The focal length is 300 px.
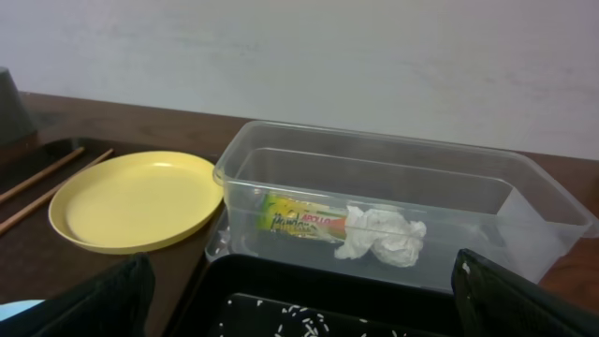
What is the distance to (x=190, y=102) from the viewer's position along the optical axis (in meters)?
0.625

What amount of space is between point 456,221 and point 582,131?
0.533m

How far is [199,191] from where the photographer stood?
0.386 meters

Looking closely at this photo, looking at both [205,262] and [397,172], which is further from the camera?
[397,172]

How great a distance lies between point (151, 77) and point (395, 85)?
1.573ft

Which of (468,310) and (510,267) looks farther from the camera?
(510,267)

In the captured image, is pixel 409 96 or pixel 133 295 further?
pixel 409 96

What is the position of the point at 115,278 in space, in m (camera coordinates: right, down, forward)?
(-0.048, 0.029, 0.080)

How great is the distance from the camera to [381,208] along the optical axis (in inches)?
9.68

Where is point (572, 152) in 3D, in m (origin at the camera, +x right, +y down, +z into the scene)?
(0.536, -0.029, 0.585)

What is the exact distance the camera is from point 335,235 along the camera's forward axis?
27.0cm

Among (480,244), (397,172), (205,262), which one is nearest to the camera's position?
(480,244)

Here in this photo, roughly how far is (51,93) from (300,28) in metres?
0.556

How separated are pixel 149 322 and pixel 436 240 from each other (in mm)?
245

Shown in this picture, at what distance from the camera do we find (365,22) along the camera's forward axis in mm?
520

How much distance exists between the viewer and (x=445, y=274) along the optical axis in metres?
0.272

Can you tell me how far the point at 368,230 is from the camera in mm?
261

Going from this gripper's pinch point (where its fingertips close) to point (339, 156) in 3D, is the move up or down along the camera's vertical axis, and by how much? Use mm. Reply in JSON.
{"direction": "up", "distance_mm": 47}

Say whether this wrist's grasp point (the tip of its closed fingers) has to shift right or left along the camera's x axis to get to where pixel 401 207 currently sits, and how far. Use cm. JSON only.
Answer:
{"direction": "right", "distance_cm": 8.5}

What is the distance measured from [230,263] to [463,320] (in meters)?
0.206

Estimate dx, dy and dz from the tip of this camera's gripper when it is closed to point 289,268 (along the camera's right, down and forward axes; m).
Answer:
(-0.006, 0.050, 0.161)

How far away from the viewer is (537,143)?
1.920 feet

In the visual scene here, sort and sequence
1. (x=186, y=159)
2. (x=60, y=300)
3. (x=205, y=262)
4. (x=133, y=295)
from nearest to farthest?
(x=60, y=300), (x=133, y=295), (x=205, y=262), (x=186, y=159)

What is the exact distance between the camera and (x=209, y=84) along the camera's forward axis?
0.602 meters

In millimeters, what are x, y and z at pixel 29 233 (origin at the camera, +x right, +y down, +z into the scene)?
(-275, 68, 310)

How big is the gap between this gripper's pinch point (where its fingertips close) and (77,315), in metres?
0.056

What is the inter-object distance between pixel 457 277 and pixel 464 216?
167 mm
